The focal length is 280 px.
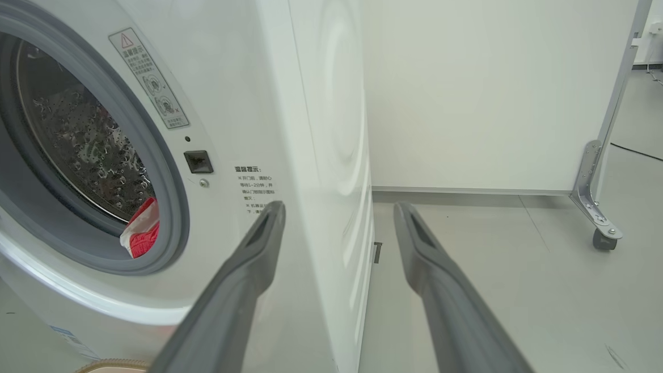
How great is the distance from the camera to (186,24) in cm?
16.1

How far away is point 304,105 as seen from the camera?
0.706 ft

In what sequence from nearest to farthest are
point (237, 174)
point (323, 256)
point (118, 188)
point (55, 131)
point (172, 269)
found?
point (237, 174) < point (323, 256) < point (172, 269) < point (55, 131) < point (118, 188)

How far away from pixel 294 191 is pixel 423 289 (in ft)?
0.479

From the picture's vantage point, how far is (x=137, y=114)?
0.218 meters

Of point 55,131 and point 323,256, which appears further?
point 55,131

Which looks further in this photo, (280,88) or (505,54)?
(505,54)

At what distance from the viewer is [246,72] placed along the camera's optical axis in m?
0.169

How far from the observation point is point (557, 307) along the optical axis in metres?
0.549

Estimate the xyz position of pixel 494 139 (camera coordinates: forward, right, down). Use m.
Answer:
(0.736, 0.432, -0.124)

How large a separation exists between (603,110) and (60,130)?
1.076 metres

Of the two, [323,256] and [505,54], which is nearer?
[323,256]

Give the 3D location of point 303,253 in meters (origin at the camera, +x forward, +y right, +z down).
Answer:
(0.241, -0.024, 0.058)

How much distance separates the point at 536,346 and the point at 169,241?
24.41 inches

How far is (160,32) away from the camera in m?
0.165

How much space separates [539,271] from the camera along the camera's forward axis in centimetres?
62.9

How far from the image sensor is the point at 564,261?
25.38 inches

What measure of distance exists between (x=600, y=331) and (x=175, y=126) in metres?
0.750

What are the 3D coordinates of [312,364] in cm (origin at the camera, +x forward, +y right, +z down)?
(34.2, -2.3, 21.8)

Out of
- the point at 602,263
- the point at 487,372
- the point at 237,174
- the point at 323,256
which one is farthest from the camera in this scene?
the point at 602,263

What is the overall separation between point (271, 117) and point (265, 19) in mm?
56

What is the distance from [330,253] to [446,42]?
1.954 feet

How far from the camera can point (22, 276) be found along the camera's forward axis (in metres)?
0.388
